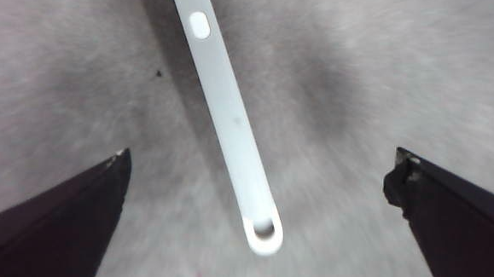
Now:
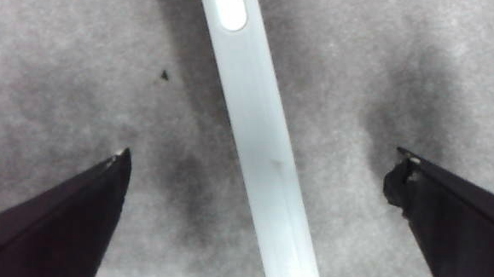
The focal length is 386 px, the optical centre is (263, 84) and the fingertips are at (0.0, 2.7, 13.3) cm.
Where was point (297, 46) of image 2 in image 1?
[245, 48]
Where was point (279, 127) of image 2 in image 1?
[236, 96]
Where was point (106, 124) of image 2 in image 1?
[122, 108]
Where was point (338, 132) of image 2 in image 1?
[277, 102]
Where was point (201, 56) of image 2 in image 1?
[183, 59]
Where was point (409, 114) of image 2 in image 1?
[322, 87]
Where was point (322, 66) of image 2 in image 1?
[262, 60]
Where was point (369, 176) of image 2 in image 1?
[300, 130]
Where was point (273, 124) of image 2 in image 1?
[232, 96]
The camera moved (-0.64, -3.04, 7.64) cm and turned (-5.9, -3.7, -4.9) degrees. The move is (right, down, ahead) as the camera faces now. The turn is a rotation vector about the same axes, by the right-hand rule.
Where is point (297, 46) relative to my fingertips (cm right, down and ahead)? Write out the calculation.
Match in image 1: (245, 48)
Lens distortion: small
Without the rotation = (245, 48) rotated by (5.9, 3.7, 4.9) degrees = (275, 7)
Shift in y = 7 - 46 = -39 px
Pixels from centre = 7 - 84 = -77 px
Depth = (focal length · move down - pixels from centre · move ahead) / shift = (386 · (-3.04) - (-77) · 7.64) / (-39) = (-1173.44 - (-588.28)) / (-39) = -585.16 / (-39) = 15.0 cm
Right of the camera = (x - centre x) · depth / focal length = (297 - 263) · 15.0 / 386 = 1.3 cm
Down from the camera = (y - centre y) · depth / focal length = (46 - 84) · 15.0 / 386 = -1.5 cm
Offset = (right, down, depth) - fingertips = (1.3, -1.5, 15.0) - (0.0, 2.7, 13.3) = (1.3, -4.2, 1.7) cm
Between the fingers? no
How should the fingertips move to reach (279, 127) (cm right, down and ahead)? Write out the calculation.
Match in image 1: (236, 96)
Lens distortion: small
Without the rotation = (236, 96) rotated by (5.9, 3.7, 4.9) degrees = (262, 55)
Shift in y = 55 - 127 = -72 px
Pixels from centre = 55 - 84 = -29 px
Depth = (focal length · move down - pixels from centre · move ahead) / shift = (386 · (-3.04) - (-29) · 7.64) / (-72) = (-1173.44 - (-221.56)) / (-72) = -951.88 / (-72) = 13.2 cm
Right of the camera = (x - centre x) · depth / focal length = (279 - 263) · 13.2 / 386 = 0.5 cm
Down from the camera = (y - centre y) · depth / focal length = (127 - 84) · 13.2 / 386 = 1.5 cm
Offset = (right, down, depth) - fingertips = (0.5, 1.5, 13.2) - (0.0, 2.7, 13.3) = (0.5, -1.2, -0.1) cm
Between the fingers? maybe
